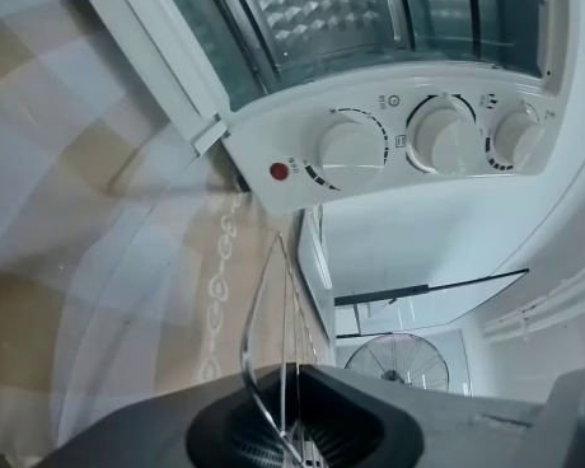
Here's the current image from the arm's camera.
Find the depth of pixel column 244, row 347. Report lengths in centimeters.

Roughly 12.1 centimeters.

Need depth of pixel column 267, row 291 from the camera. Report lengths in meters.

0.173 meters from the camera.

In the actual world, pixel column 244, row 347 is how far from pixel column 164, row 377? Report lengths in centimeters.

I'd say 7.0 centimeters.

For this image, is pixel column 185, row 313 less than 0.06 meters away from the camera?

no

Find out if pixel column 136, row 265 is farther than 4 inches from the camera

no

